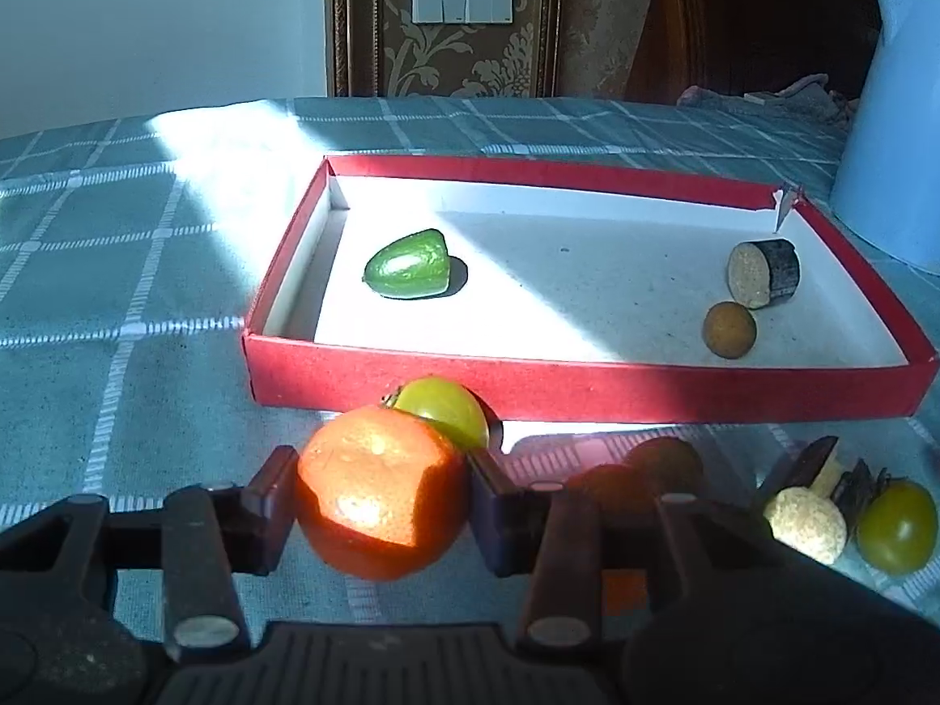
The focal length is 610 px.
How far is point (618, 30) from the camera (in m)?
1.020
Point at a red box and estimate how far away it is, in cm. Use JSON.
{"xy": [519, 207], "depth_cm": 36.1}
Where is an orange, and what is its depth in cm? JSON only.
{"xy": [380, 477], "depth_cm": 12.5}
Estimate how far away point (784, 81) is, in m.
1.123
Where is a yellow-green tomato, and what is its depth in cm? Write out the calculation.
Location: (438, 401)
Opposite edges: (407, 383), (488, 433)
Apparent span = √((488 - 407)² + (433 - 383)²) = 95 px
True span ≈ 3.0 cm
Distance = focal length · true span / apparent span = 610 · 3.0 / 95 = 19.3 cm
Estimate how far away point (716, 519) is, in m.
0.083
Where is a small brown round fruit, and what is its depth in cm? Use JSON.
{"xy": [730, 328], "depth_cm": 23.8}
